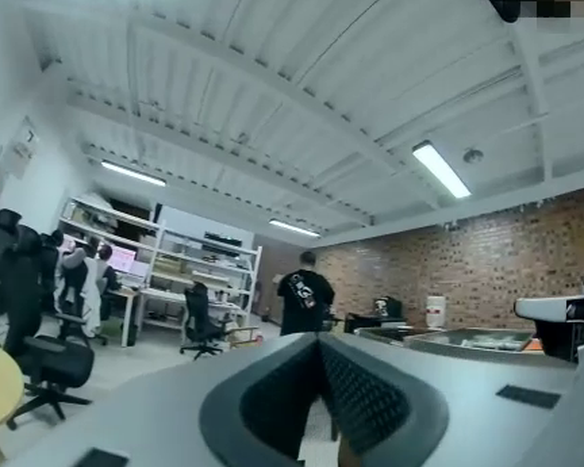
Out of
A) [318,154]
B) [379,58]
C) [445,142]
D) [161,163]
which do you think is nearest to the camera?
[379,58]

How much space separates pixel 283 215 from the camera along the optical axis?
7567 millimetres

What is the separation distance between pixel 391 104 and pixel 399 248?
3746 mm

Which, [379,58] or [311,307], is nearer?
[379,58]

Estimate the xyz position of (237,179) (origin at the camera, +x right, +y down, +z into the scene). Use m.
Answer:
(-1.594, -1.545, 5.760)

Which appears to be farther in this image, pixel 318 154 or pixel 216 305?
pixel 216 305

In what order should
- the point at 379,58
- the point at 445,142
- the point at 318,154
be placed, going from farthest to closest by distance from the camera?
the point at 318,154
the point at 445,142
the point at 379,58

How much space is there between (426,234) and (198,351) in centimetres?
619.0

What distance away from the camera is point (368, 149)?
9.759 feet

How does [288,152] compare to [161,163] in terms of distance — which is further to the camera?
[161,163]

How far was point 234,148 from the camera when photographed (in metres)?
4.205

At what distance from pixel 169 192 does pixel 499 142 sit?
903.5 cm

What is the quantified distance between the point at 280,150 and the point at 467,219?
13.868 ft

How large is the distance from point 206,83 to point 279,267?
24.841 ft

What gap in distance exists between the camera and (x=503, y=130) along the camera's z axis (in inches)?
71.28

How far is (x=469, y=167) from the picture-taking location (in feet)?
9.065

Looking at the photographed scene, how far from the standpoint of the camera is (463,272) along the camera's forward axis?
3240 mm

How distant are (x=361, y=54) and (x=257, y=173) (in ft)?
11.160

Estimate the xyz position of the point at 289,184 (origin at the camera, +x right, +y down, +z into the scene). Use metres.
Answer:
(-0.063, -1.216, 5.021)

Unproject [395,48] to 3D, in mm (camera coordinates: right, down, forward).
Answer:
(1020, -1984, 1517)

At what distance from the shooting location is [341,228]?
748.7 centimetres

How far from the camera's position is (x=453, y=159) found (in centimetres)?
274.1

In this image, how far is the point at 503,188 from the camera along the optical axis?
8.912 ft
